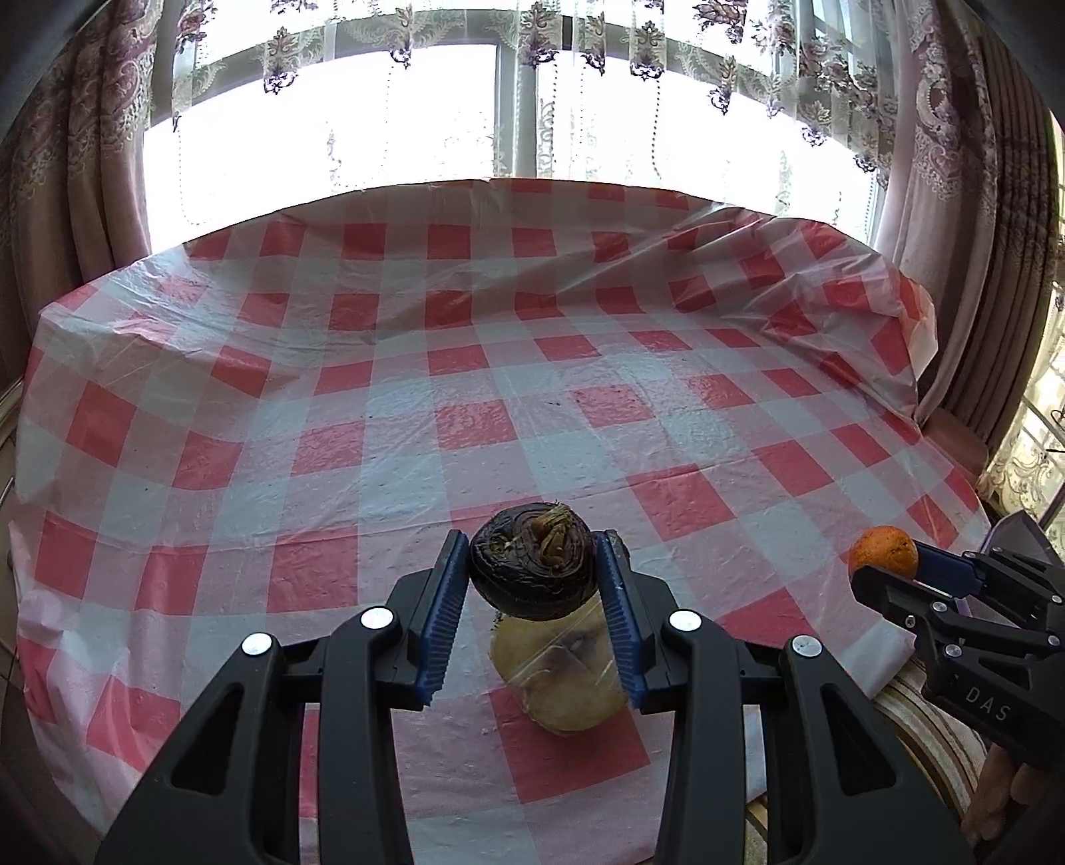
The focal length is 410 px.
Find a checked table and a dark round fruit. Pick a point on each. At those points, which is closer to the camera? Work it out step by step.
Checked table: pixel (465, 372), depth ≈ 36.6 cm
Dark round fruit: pixel (532, 563), depth ≈ 11.2 cm
Comparison: 11.2 < 36.6
Closer to the camera: dark round fruit
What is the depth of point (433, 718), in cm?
14.2
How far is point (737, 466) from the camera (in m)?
0.272
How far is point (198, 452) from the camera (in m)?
0.252
